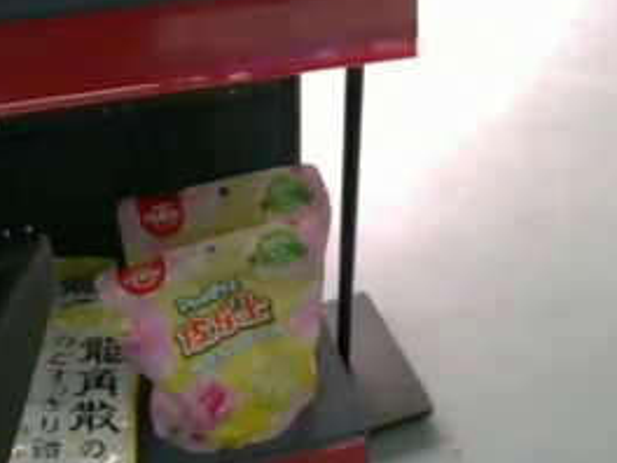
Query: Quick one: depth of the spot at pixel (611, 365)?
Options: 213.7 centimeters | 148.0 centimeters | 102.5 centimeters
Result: 148.0 centimeters
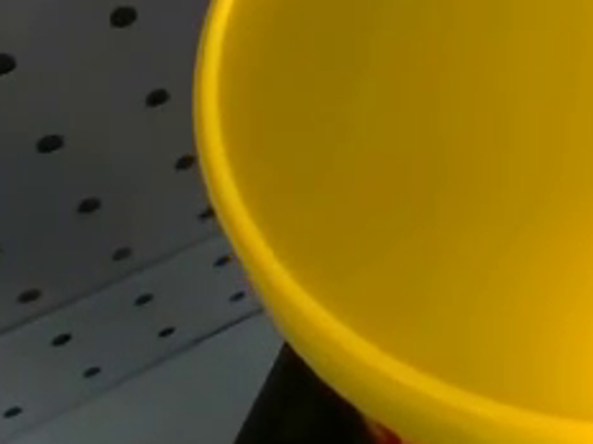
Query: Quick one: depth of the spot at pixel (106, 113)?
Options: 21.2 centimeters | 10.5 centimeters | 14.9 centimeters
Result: 21.2 centimeters
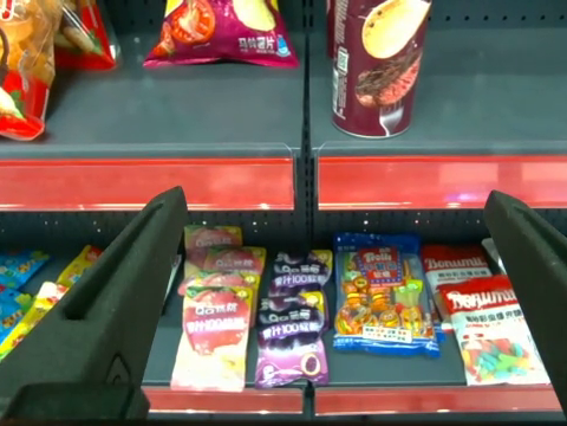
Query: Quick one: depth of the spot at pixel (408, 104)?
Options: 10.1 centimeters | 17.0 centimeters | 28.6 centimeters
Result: 28.6 centimeters
